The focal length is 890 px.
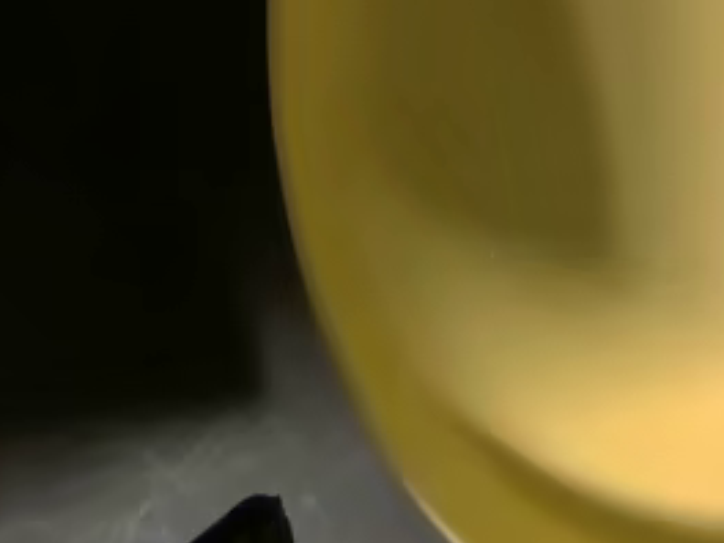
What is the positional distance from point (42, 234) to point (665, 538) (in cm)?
9.0

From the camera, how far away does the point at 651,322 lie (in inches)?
4.68

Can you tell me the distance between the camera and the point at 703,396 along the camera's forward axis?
4.88 inches

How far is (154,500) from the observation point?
0.113 m

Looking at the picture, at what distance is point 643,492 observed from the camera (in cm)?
12.5

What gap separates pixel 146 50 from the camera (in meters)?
0.098

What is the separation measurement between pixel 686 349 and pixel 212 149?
69mm

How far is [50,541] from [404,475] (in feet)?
0.146

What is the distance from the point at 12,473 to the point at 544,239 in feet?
0.222

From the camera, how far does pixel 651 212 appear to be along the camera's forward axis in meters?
0.114

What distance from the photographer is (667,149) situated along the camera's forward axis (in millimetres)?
112

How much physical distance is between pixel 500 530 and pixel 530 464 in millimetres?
12

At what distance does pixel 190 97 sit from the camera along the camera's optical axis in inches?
3.95

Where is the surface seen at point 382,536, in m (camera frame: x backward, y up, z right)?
(-0.122, -0.035, 0.003)

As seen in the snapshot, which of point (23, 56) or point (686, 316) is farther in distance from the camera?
point (686, 316)

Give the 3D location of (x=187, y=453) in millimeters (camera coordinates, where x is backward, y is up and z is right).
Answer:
(-112, -22, -20)

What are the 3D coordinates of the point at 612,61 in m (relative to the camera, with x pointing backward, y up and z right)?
(-0.107, 0.026, 0.031)

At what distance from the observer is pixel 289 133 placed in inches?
3.59

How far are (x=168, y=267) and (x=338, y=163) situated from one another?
2.3 cm
